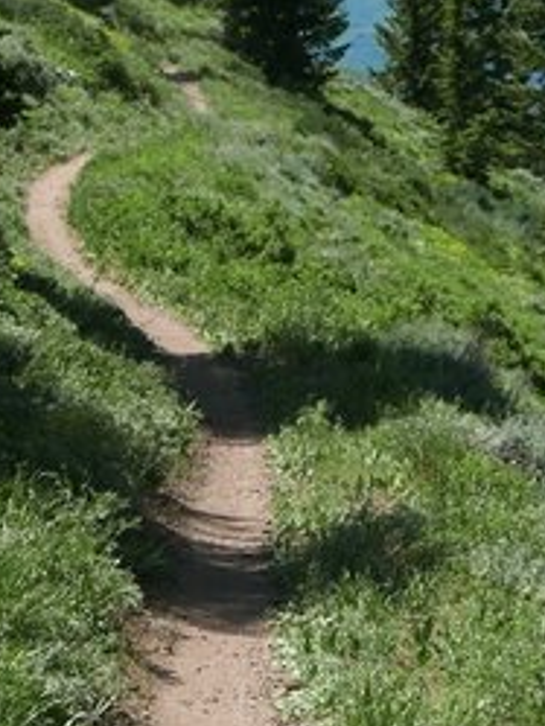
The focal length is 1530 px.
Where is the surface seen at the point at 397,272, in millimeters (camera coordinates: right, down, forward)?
(2075, -1489, 25394)

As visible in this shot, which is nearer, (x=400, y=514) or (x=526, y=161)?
(x=400, y=514)

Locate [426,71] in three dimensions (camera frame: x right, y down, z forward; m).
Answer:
(7.17, -13.43, 71.53)

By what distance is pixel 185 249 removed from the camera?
24252mm

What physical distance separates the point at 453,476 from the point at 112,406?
3.27 metres

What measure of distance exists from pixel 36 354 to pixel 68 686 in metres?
6.03

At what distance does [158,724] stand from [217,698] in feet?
1.97

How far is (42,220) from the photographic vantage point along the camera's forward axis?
26.0 metres

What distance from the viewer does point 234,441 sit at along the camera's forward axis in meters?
16.1

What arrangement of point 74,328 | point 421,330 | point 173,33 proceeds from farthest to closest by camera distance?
point 173,33 → point 421,330 → point 74,328

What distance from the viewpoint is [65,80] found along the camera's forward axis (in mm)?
37156

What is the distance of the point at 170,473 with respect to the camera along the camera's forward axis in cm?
1427

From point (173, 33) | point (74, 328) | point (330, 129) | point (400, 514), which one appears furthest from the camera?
point (173, 33)

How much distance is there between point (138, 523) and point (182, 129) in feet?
83.8

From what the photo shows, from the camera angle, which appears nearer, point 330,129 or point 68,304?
point 68,304

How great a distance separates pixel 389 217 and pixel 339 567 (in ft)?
72.4

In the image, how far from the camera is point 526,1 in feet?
122

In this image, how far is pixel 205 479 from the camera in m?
14.8

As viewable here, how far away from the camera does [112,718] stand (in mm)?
8682

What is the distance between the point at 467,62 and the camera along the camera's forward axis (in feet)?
200

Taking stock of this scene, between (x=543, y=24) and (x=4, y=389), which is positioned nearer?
(x=4, y=389)

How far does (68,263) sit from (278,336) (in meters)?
4.95

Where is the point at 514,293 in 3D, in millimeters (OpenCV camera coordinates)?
(4524, -1310, 28573)
